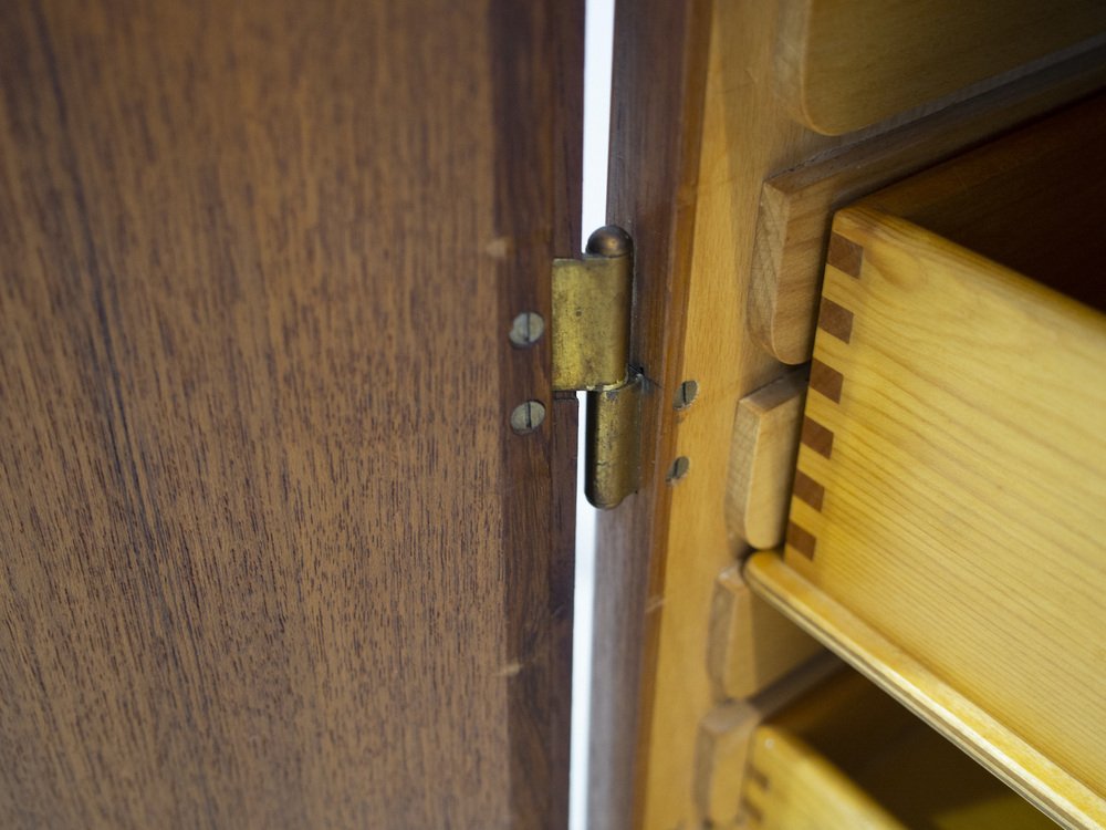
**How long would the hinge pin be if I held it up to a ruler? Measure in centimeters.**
5.9 centimetres.

